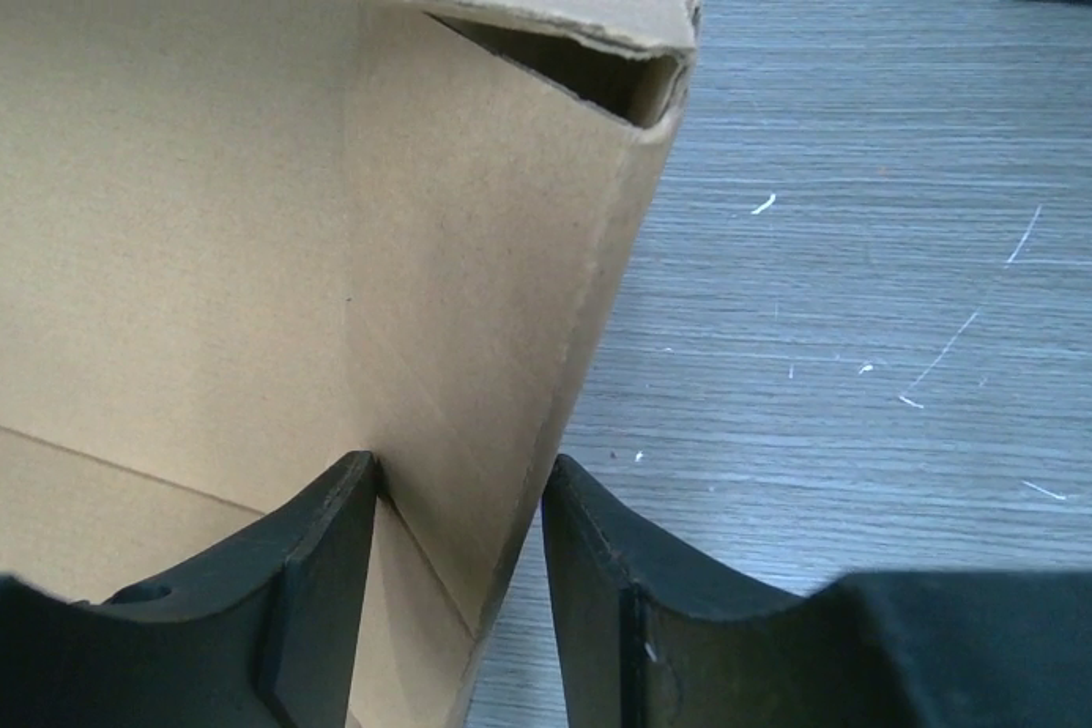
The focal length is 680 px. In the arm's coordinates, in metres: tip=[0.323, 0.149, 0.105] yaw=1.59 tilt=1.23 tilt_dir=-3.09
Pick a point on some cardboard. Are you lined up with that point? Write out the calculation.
Cardboard: at (222, 232)
Spot straight below the gripper: (453, 469)
Gap right in the picture ~ -0.049 m
Gap up in the picture ~ 0.050 m
Picture right, in the arm's axes = (cos(yaw), sin(yaw)) = (cos(1.59), sin(1.59)) = (-0.019, 1.000)
Picture up, in the arm's axes = (-sin(yaw), cos(yaw)) = (-1.000, -0.019)
Move = gap right * picture right + gap up * picture up = -0.049 * (-0.019, 1.000) + 0.050 * (-1.000, -0.019) = (-0.049, -0.050) m
New position = tip + move = (0.323, 0.149) + (-0.049, -0.050) = (0.274, 0.099) m
Distance to move = sqrt((-0.049)**2 + (-0.050)**2) = 0.070 m
Lined up (within 0.02 m)? 0.070 >= 0.02, so no
